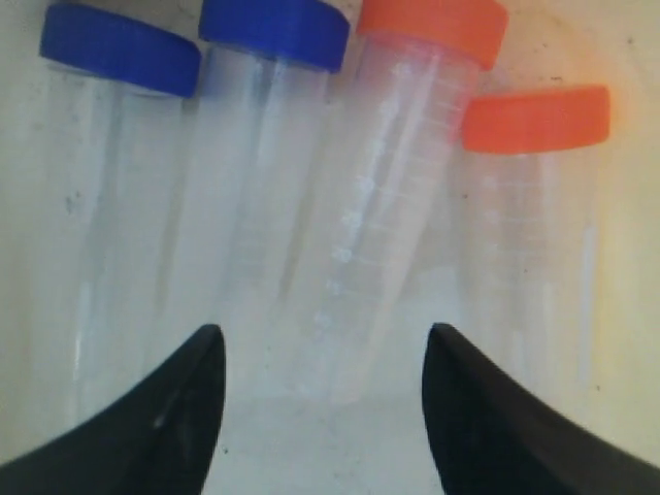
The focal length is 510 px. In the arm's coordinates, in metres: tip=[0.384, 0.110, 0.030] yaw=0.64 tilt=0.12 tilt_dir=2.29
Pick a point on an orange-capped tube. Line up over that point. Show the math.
Orange-capped tube: pixel (528, 174)
Where the gripper would land: (325, 308)
Error right in the picture ≈ 0.055 m
Error up in the picture ≈ 0.042 m
Picture right, in the arm's axes = (cos(yaw), sin(yaw)) = (cos(0.64), sin(0.64)) = (0.802, 0.597)
Picture up, in the arm's axes = (-sin(yaw), cos(yaw)) = (-0.597, 0.802)
Move = error right × picture right + error up × picture up = 0.055 × (0.802, 0.597) + 0.042 × (-0.597, 0.802) = (0.019, 0.067) m
New position = tip + move = (0.384, 0.110) + (0.019, 0.067) = (0.403, 0.177) m
Length of the move = √(0.019² + 0.067²) = 0.070 m
Lined up to begin with (within 0.02 m)? 0.070 ≥ 0.02, so no
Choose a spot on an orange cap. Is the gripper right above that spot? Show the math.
Orange cap: pixel (558, 119)
Where the gripper would land: (325, 308)
Error right in the picture ≈ 0.052 m
Error up in the picture ≈ 0.057 m
Picture right, in the arm's axes = (cos(yaw), sin(yaw)) = (cos(0.64), sin(0.64)) = (0.802, 0.597)
Picture up, in the arm's axes = (-sin(yaw), cos(yaw)) = (-0.597, 0.802)
Move = error right × picture right + error up × picture up = 0.052 × (0.802, 0.597) + 0.057 × (-0.597, 0.802) = (0.008, 0.077) m
New position = tip + move = (0.384, 0.110) + (0.008, 0.077) = (0.392, 0.187) m
Length of the move = √(0.008² + 0.077²) = 0.077 m
Lined up (within 0.02 m)? 0.077 ≥ 0.02, so no
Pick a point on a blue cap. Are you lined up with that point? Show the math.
Blue cap: pixel (108, 45)
Where the gripper would land: (325, 308)
Error right in the picture ≈ -0.047 m
Error up in the picture ≈ 0.070 m
Picture right, in the arm's axes = (cos(yaw), sin(yaw)) = (cos(0.64), sin(0.64)) = (0.802, 0.597)
Picture up, in the arm's axes = (-sin(yaw), cos(yaw)) = (-0.597, 0.802)
Move = error right × picture right + error up × picture up = -0.047 × (0.802, 0.597) + 0.070 × (-0.597, 0.802) = (-0.079, 0.028) m
New position = tip + move = (0.384, 0.110) + (-0.079, 0.028) = (0.305, 0.138) m
Length of the move = √((-0.079)² + 0.028²) = 0.084 m
Lined up (within 0.02 m)? 0.084 ≥ 0.02, so no
